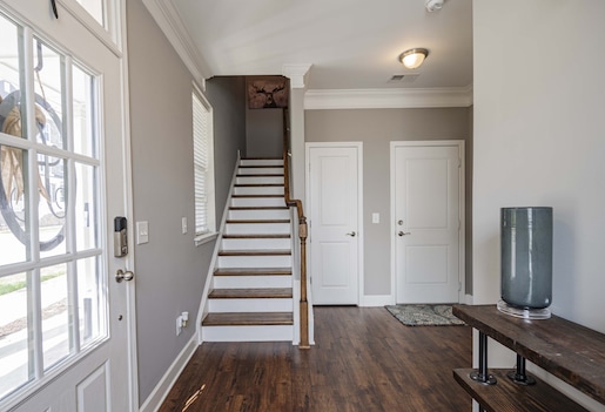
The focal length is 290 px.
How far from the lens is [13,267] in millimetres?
833

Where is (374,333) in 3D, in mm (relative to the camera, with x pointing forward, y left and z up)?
(2845, -703, -1267)

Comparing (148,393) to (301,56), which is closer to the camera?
(148,393)

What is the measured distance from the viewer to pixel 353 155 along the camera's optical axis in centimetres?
375

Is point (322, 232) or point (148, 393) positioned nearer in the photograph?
point (148, 393)

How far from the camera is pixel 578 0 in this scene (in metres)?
0.98

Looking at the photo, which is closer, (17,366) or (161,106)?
(17,366)

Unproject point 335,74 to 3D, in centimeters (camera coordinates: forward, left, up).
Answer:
(316, -34, 138)

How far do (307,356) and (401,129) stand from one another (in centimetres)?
288

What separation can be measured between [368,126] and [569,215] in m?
2.95

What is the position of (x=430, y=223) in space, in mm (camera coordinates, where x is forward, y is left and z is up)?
(3753, -1620, -232)

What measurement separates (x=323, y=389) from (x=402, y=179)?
8.73ft

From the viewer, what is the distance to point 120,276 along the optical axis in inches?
53.2

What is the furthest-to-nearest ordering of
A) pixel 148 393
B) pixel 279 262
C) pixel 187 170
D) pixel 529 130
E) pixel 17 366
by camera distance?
pixel 279 262 → pixel 187 170 → pixel 148 393 → pixel 529 130 → pixel 17 366

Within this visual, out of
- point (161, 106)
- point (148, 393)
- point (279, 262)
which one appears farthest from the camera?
point (279, 262)

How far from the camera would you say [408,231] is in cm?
374

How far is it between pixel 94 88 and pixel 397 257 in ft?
11.3

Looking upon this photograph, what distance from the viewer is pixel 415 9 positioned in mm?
2147

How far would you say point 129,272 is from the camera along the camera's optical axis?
139 cm

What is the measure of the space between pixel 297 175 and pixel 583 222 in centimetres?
227

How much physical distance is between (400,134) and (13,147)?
3.66 m

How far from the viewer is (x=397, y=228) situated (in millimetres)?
3737

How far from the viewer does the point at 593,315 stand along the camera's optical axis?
0.91 m
